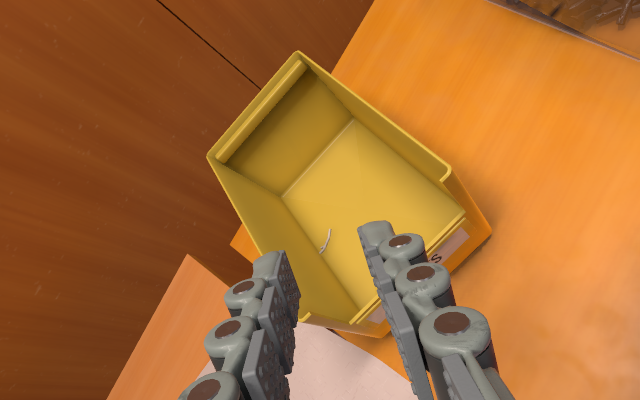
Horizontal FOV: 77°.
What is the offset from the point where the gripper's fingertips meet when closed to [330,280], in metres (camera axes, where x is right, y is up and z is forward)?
(0.007, -0.049, 0.253)

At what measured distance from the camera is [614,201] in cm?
31.0

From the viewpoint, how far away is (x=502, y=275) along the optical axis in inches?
13.22

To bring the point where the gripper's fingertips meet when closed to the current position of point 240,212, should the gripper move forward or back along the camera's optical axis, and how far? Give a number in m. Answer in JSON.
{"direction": "forward", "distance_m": 0.222}

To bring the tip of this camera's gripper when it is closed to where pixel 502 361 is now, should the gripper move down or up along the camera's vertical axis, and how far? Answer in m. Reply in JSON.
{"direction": "down", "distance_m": 0.094}

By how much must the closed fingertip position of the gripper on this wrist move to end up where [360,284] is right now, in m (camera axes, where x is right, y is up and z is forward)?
(0.037, -0.054, 0.259)

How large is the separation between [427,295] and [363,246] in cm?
4.7

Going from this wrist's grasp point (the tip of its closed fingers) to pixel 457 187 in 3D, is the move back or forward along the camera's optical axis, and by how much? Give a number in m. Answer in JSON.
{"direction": "forward", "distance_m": 0.128}

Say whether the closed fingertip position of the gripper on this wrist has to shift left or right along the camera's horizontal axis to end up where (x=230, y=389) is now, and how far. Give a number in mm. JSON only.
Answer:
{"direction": "left", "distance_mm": 24}

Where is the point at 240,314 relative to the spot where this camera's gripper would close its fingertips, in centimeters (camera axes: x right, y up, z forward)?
(-3.0, -0.7, -1.4)

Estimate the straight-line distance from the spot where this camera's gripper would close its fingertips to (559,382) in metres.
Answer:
0.240

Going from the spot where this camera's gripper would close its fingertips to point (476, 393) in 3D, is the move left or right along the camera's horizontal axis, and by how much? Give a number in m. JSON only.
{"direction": "right", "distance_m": 0.023}

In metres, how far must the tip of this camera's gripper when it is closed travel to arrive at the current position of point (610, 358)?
0.247

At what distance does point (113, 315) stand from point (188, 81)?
43.5cm

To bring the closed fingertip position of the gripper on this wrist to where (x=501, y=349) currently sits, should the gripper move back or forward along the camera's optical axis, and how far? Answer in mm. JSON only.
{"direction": "forward", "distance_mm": 169}

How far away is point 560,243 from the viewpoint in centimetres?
32.0

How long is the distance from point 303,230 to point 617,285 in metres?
0.298

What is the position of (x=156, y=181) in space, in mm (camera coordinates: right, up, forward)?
(-281, 32, 691)

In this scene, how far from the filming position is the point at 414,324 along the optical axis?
0.103 meters

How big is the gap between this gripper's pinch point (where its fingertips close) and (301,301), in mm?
170
